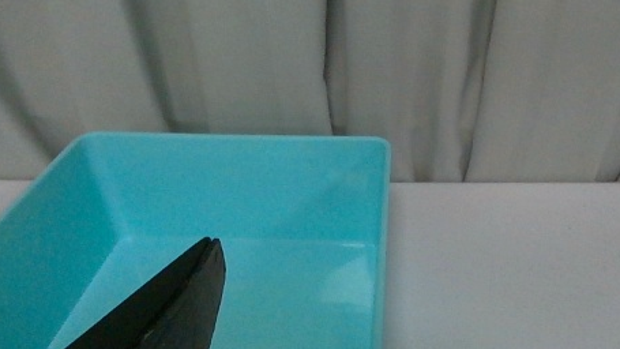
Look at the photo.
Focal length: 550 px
I need to move sideways to line up with the turquoise bin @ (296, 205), and the move is 0.080m to the left.
Along the gripper's pointing direction, the turquoise bin lies ahead of the fingertips by 0.274m.
